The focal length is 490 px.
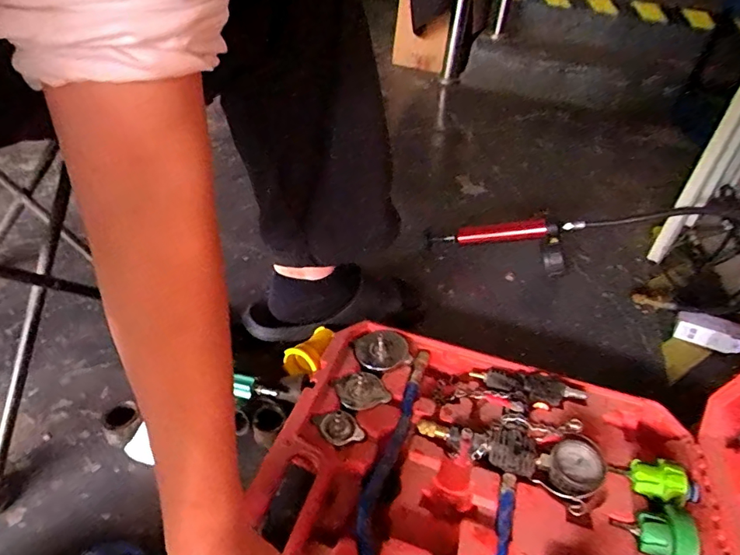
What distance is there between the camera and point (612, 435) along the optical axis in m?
0.579

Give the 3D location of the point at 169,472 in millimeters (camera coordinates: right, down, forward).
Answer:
(-132, 128, 318)

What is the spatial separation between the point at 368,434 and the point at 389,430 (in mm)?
26

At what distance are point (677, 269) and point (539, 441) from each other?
1.757 feet

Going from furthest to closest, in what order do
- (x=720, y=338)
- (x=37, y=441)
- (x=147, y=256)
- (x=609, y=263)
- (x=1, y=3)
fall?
(x=609, y=263), (x=720, y=338), (x=37, y=441), (x=147, y=256), (x=1, y=3)

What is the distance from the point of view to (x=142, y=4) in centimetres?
21.2

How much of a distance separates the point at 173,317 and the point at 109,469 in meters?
0.332

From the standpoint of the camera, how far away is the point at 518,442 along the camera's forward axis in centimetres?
54.7

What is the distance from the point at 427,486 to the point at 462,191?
767 mm

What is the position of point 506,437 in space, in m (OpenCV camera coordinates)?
(0.155, 0.182, 0.552)

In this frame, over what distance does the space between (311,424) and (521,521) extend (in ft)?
0.779

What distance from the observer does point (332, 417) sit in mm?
549

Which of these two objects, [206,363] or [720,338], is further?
[720,338]

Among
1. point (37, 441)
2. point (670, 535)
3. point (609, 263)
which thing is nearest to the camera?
point (670, 535)

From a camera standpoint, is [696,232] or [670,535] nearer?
[670,535]

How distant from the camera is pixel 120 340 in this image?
31.3 centimetres

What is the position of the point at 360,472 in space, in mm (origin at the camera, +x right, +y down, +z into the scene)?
(-10, 207, 515)

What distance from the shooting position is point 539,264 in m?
0.863

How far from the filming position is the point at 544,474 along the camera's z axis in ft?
1.712

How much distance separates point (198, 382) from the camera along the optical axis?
1.030 feet

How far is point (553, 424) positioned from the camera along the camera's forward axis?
22.35 inches

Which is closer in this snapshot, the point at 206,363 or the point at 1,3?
the point at 1,3

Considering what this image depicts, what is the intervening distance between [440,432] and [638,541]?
8.47 inches
